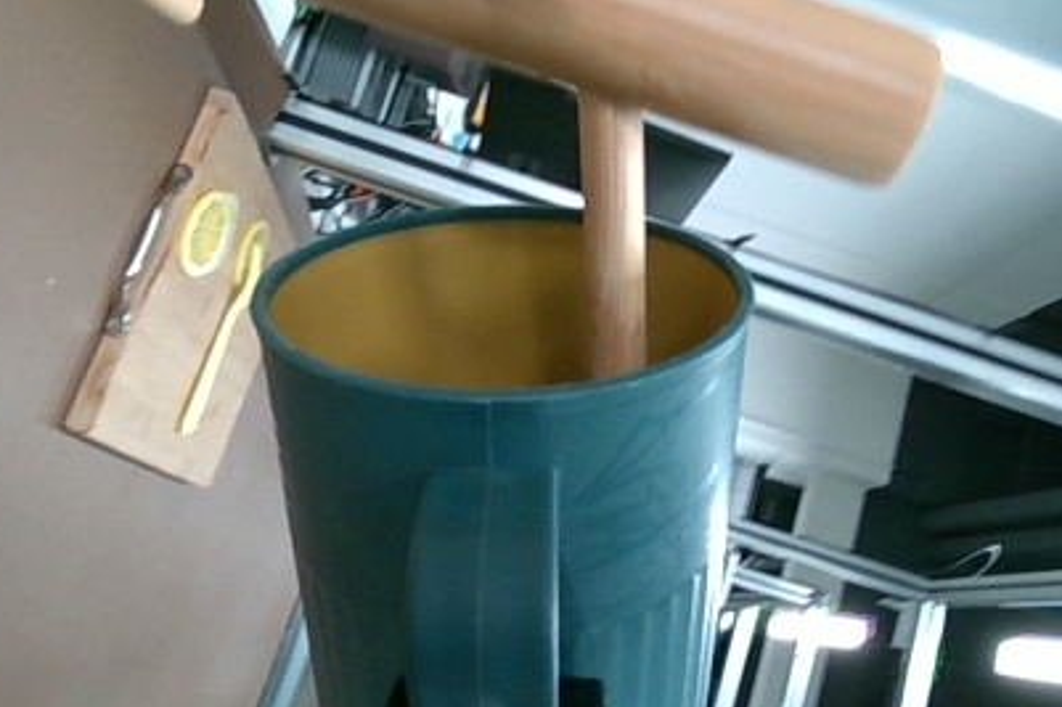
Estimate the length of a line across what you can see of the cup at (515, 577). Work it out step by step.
True span ≈ 6.8 cm
Edges: (307, 613), (724, 542)
Span in pixels = √((724 − 307)² + (613 − 542)²) = 423 px
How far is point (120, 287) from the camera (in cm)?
62.1
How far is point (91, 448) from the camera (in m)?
0.662
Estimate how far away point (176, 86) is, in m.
0.613
